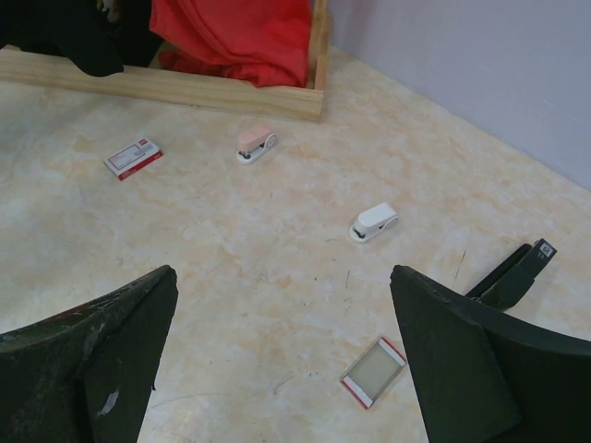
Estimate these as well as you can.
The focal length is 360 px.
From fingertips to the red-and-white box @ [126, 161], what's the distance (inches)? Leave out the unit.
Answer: 16.5
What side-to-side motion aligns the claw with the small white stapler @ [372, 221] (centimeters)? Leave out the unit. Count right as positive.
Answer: +9.8
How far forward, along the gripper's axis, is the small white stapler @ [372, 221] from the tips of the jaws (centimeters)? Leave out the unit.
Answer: 20.5
